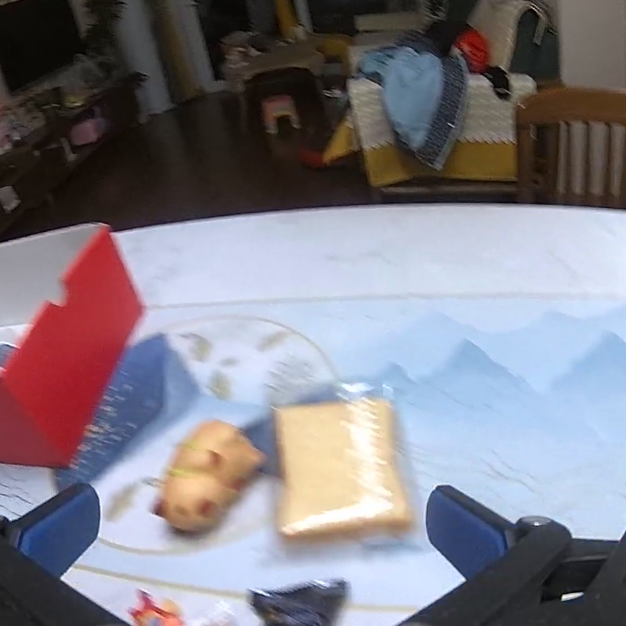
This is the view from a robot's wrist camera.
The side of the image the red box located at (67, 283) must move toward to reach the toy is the right.
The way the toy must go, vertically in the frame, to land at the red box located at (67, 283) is up.
